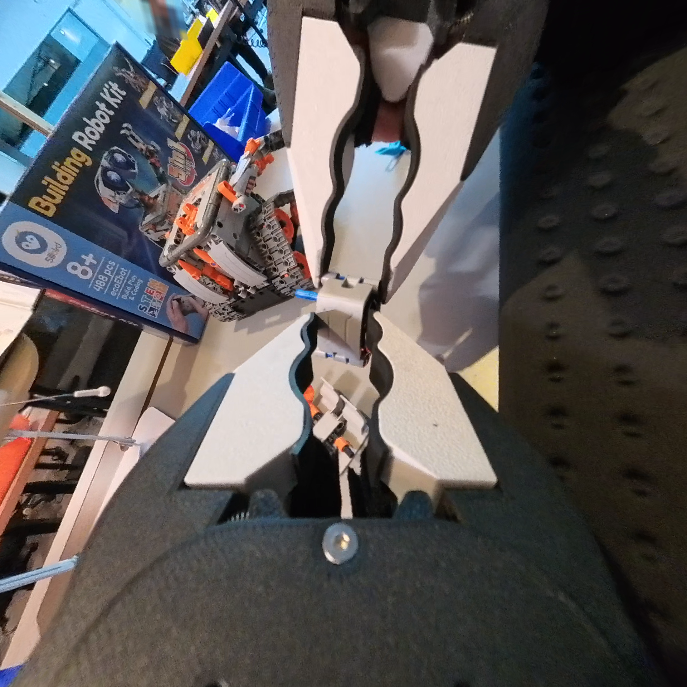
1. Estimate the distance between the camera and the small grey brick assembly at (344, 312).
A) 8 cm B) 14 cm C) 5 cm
B
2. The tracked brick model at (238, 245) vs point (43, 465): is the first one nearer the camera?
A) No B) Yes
B
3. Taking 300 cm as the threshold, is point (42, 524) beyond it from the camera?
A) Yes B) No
B
